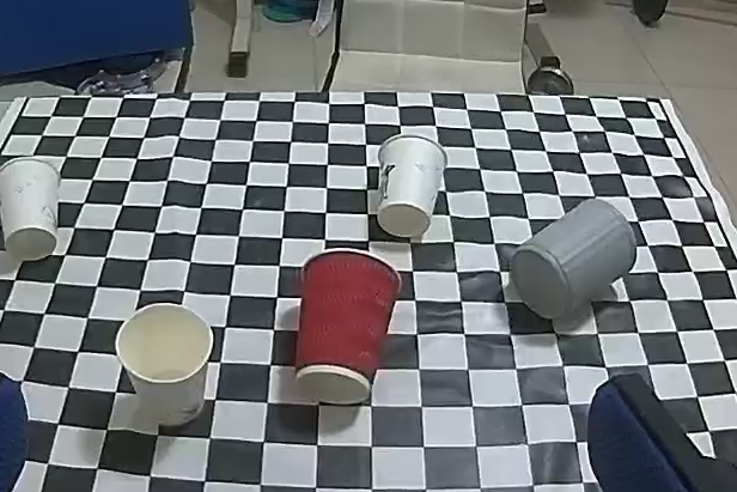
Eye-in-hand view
Operator: If the arm slides the grey cup located at <572, 256> to the left in the image, does that move it toward or away from the red cup located at <345, 322>?
Robot: toward
Operator: If the cream cup located at <165, 358> slid into the red cup located at <345, 322>, which way would the red cup located at <345, 322> get knocked from the camera's view, left or right?
Robot: right
Operator: Should I tell a person facing the camera to turn to their right from the cream cup located at <165, 358> to find the grey cup located at <572, 256>?
Robot: no
